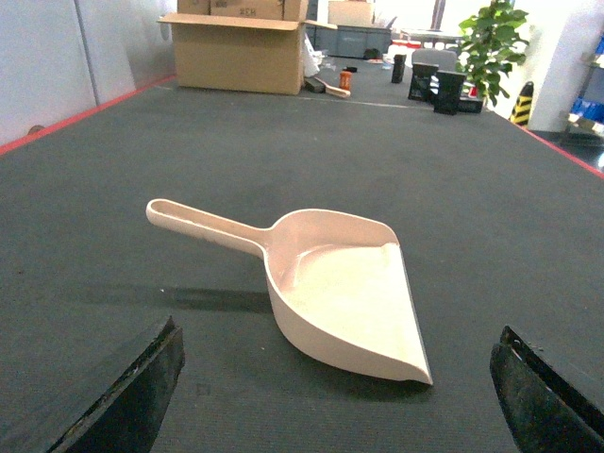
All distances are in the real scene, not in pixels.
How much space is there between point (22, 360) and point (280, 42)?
4.203 ft

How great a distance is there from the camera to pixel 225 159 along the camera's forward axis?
2.620ft

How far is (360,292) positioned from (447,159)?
0.595 m

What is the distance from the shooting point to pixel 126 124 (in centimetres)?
97.8

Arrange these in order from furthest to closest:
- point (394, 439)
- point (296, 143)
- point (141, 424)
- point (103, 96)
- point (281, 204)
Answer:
point (103, 96) > point (296, 143) > point (281, 204) > point (394, 439) > point (141, 424)

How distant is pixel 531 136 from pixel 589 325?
0.871 m

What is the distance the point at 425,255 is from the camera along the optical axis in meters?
0.513

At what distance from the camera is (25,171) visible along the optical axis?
2.229ft

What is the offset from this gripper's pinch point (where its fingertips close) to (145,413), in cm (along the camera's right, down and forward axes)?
(-4.4, 1.6, -2.1)

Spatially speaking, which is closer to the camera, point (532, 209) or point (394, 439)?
point (394, 439)

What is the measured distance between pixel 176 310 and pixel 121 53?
46.09 inches

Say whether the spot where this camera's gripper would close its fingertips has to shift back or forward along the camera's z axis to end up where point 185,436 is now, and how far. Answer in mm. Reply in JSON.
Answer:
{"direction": "forward", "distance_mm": 176}

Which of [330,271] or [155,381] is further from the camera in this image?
[330,271]

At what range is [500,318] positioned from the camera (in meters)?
0.411

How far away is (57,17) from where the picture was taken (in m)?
0.933

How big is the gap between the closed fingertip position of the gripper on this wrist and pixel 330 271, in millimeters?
355

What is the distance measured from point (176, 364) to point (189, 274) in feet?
1.195

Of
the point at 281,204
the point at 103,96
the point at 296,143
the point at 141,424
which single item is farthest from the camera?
the point at 103,96

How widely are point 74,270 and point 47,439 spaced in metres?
0.442

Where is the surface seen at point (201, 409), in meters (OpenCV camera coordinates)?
(-0.087, 0.140, 0.296)

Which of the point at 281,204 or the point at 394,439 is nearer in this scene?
the point at 394,439

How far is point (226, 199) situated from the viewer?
630 millimetres

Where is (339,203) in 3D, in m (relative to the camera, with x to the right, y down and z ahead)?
(0.046, -0.050, 0.644)

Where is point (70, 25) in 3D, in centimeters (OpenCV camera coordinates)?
(-63.1, -54.0, 97.9)

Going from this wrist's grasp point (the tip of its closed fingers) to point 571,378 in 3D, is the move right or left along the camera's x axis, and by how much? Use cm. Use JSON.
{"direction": "right", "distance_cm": 4.3}

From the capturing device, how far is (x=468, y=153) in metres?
0.945

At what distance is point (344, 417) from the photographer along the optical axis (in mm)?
298
